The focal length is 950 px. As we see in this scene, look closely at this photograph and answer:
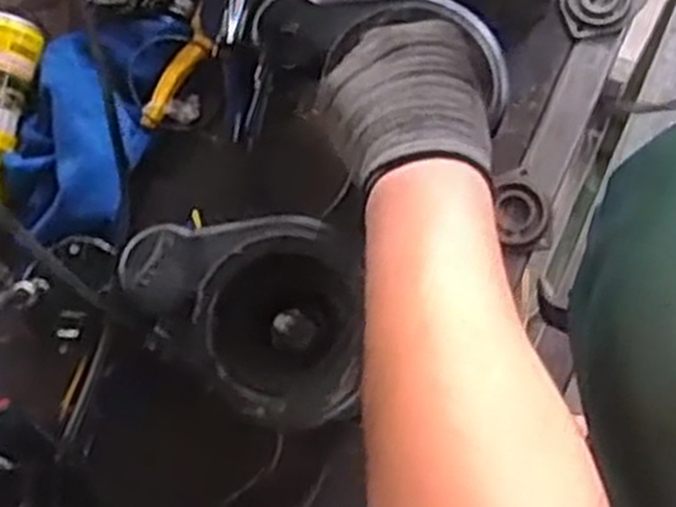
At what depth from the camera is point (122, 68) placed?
2.637 ft

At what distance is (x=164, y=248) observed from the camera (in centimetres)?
60.5

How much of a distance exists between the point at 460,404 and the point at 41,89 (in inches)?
21.67

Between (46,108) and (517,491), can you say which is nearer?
(517,491)

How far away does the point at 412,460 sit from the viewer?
344 millimetres

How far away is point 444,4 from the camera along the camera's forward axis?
59.8 centimetres

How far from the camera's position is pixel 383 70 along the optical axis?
0.516 meters

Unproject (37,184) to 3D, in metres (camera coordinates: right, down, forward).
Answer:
(-0.227, -0.055, 0.745)

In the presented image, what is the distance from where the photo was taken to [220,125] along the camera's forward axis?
808 millimetres

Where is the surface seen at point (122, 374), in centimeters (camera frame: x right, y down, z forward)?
(-16.7, 9.3, 78.0)

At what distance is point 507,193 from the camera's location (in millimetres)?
746

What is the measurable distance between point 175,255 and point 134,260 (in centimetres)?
2.8

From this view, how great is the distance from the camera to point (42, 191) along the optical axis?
74.1 centimetres

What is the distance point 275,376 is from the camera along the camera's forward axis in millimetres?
594

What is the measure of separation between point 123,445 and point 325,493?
16.4cm

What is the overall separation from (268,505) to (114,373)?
0.160 meters

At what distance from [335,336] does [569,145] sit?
27.7 cm

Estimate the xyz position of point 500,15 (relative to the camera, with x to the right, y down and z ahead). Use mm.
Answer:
(138, -202, 778)

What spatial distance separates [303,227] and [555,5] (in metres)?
0.336
